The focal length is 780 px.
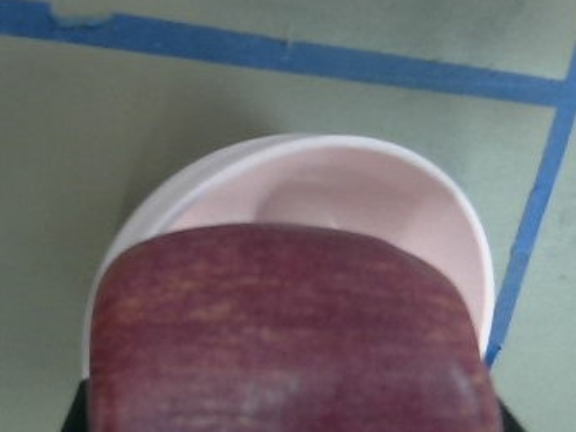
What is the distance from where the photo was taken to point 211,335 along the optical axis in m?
0.121

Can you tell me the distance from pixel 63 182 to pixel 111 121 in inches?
0.89

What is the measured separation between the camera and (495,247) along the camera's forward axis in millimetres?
301

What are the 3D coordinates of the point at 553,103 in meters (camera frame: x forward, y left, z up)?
(0.290, -0.096, 0.041)

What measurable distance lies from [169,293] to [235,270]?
0.039 feet

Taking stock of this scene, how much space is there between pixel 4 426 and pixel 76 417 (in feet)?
0.401

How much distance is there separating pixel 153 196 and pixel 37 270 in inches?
1.62

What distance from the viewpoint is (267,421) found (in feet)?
0.377

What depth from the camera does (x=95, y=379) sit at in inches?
4.90

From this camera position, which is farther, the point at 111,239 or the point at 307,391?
the point at 111,239

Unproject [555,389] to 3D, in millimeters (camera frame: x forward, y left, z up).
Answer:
(343, -115, -75)

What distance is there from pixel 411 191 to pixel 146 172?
8.0 cm

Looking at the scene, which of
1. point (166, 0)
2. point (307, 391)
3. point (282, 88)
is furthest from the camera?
point (282, 88)

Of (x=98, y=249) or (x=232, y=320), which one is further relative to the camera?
(x=98, y=249)

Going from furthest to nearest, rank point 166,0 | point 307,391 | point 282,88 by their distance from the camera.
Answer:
1. point 282,88
2. point 166,0
3. point 307,391

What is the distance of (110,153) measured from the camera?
0.733 feet

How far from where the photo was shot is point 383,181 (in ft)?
0.784

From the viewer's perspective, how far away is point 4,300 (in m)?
0.223

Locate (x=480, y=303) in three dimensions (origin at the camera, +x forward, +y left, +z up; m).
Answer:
(0.257, -0.062, -0.029)

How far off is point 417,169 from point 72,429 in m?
0.135

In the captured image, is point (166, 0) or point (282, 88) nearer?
point (166, 0)

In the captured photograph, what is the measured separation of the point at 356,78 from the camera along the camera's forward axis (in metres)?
0.251

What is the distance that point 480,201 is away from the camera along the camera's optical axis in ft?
0.953
